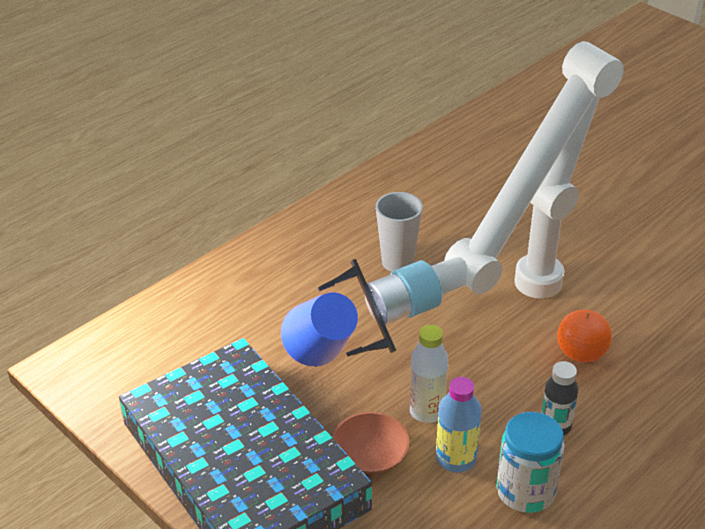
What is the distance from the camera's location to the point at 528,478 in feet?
4.536

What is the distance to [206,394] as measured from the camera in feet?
4.961

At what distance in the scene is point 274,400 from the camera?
1503mm

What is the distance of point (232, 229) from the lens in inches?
117.78

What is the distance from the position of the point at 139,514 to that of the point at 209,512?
0.994 m

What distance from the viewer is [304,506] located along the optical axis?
4.505 feet

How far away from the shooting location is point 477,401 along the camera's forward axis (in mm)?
1433

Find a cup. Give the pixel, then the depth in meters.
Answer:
[319,329], 1.440 meters

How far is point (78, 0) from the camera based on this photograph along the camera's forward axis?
394.9 centimetres

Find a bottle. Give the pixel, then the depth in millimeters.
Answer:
(458,427), 1424 millimeters

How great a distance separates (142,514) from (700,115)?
132.9 centimetres

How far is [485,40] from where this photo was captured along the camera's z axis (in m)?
3.722

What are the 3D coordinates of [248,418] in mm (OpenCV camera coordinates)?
(-135, 198, 1480)

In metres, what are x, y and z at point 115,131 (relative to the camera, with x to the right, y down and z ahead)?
(-0.691, -0.386, 3.339)

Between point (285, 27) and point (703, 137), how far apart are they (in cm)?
201.7

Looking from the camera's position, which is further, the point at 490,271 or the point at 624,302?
the point at 624,302

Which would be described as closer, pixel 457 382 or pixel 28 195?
pixel 457 382

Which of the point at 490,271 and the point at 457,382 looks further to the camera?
the point at 490,271
